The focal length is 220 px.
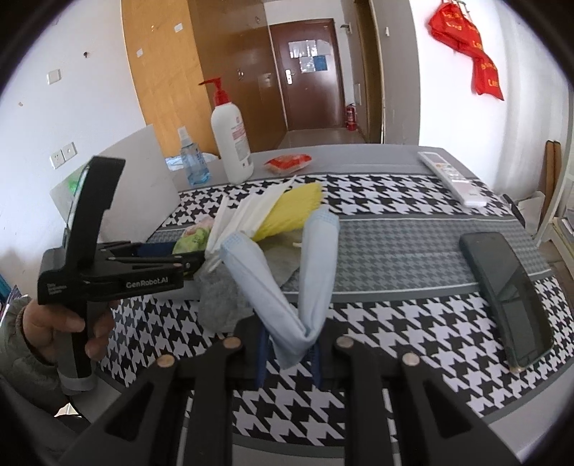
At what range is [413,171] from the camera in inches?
13.05

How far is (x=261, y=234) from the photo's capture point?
0.655 ft

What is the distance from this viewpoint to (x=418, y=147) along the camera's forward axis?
42.0 centimetres

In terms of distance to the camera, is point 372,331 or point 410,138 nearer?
point 372,331

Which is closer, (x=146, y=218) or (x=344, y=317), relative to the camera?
(x=344, y=317)

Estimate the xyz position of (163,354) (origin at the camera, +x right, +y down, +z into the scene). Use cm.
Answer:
(-11.3, 10.0, 15.8)

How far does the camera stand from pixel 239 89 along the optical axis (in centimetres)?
153.2

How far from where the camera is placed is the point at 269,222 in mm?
199

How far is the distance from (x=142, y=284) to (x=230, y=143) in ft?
0.921

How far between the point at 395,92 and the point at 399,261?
1.665 meters

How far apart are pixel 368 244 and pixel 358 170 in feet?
0.609

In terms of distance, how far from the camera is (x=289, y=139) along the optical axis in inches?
121.96

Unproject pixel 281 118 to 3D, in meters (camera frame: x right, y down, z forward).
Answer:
(-0.092, -1.970, 3.060)

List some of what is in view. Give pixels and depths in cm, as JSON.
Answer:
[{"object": "blue mask", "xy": [258, 277], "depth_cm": 9.5}]

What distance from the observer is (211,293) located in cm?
18.0

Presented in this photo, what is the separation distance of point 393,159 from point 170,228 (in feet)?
1.388

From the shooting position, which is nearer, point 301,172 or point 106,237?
point 106,237

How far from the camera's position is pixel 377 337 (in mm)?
147
